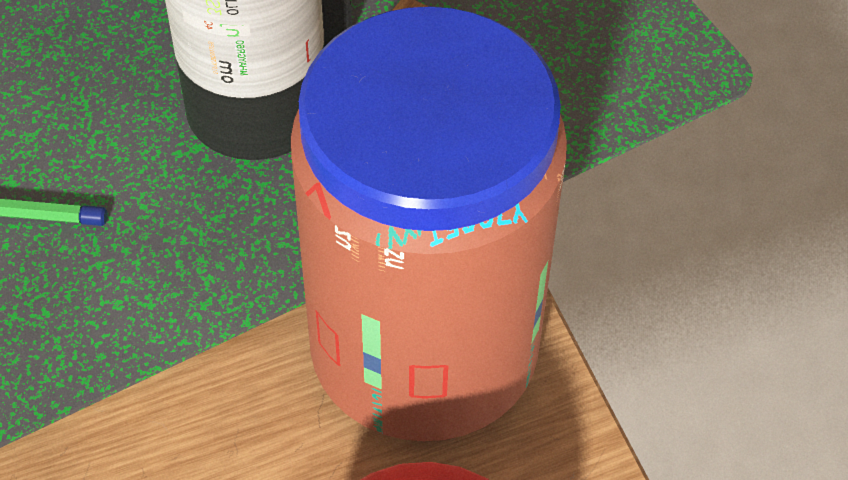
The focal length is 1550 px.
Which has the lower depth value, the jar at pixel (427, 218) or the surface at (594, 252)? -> jar at pixel (427, 218)
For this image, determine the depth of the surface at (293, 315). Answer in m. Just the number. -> 0.600
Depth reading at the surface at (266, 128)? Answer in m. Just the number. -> 0.624
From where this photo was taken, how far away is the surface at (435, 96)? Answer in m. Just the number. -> 0.470
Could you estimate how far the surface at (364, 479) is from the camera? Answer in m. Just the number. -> 0.498
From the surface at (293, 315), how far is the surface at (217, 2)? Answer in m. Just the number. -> 0.124
